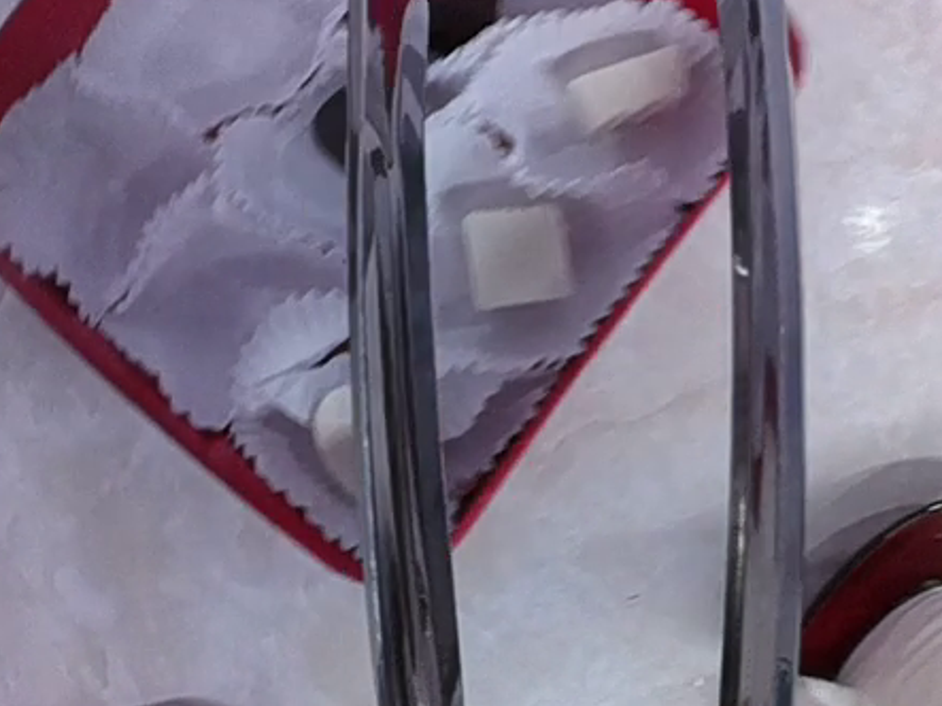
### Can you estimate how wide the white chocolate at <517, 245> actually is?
0.028 m.

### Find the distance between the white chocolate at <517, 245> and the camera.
0.204 m.

